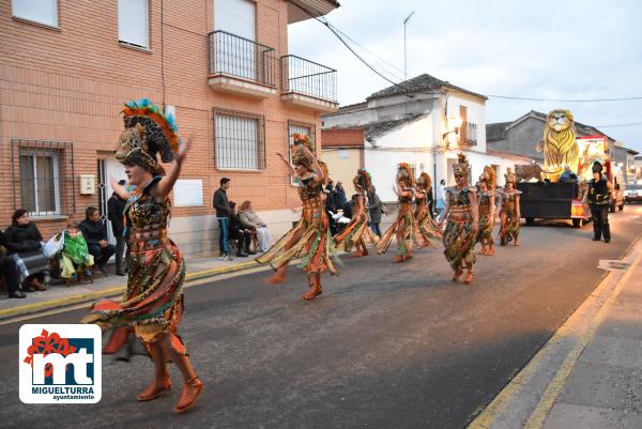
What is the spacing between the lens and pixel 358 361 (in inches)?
199

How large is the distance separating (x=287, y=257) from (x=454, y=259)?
2.87m

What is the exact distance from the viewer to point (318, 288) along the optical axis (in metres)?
7.82

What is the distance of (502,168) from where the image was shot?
38000mm

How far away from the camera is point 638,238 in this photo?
1573cm

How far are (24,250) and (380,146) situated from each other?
1969 centimetres

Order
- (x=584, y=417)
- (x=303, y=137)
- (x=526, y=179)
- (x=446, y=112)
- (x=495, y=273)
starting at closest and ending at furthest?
(x=584, y=417) → (x=303, y=137) → (x=495, y=273) → (x=526, y=179) → (x=446, y=112)

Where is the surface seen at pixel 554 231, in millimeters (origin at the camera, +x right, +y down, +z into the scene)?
(7741, 567, 17844)

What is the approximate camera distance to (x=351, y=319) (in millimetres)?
6586

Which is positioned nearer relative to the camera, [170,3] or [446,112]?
[170,3]

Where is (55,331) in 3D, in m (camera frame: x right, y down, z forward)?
(-2.03, 0.89, 4.12)

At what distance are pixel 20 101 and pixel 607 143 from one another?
23.2 m

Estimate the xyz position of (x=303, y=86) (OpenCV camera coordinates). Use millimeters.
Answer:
(-554, -4028, 16906)

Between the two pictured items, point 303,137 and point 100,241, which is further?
point 100,241

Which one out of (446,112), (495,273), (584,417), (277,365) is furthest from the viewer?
(446,112)

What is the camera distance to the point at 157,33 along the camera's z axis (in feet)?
40.9

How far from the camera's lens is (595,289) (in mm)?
8273

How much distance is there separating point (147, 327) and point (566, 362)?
11.9ft

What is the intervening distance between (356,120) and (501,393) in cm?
3067

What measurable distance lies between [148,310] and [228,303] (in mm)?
3872

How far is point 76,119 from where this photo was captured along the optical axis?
10602mm

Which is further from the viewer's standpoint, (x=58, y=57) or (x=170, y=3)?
(x=170, y=3)

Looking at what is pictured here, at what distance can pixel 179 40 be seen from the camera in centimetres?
1301
